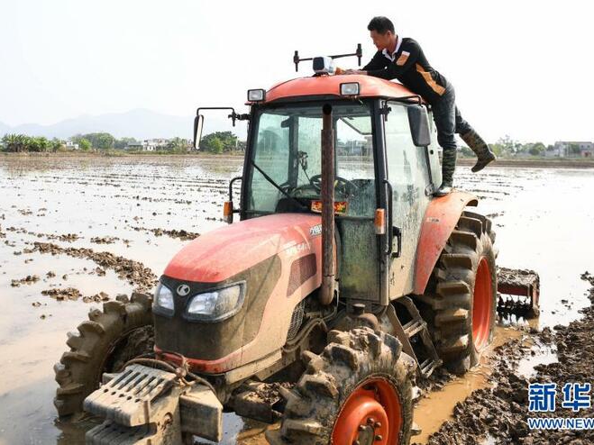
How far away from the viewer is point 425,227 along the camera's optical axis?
5.14 meters

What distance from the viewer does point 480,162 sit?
6509 mm

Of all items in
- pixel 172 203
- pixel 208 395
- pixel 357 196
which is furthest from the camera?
pixel 172 203

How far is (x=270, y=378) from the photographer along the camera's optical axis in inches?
173

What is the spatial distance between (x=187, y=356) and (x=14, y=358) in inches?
141

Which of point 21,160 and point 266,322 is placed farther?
point 21,160

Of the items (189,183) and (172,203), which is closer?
(172,203)

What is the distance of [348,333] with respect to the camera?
3.70 m

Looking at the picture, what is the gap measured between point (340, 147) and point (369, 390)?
5.92 feet

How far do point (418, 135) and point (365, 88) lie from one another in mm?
533

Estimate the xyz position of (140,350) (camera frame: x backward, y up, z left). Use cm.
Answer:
(-457, -99, 121)

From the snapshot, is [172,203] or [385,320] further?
[172,203]

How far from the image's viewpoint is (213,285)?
3.43 metres

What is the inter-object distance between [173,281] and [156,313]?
0.23 m

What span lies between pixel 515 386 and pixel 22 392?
454 cm

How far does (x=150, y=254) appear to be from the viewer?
1149cm

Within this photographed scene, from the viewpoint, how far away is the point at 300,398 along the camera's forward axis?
3326 mm

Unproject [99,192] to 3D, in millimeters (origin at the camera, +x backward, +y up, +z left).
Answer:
(-23953, 1216, 7944)

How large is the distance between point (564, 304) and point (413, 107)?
523 cm

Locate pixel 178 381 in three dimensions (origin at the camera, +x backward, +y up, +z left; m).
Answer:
(-3.31, -0.89, 0.66)

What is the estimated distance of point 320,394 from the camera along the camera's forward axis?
333cm

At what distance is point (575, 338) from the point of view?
21.6 feet

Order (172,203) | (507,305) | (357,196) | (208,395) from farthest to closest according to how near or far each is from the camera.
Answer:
1. (172,203)
2. (507,305)
3. (357,196)
4. (208,395)
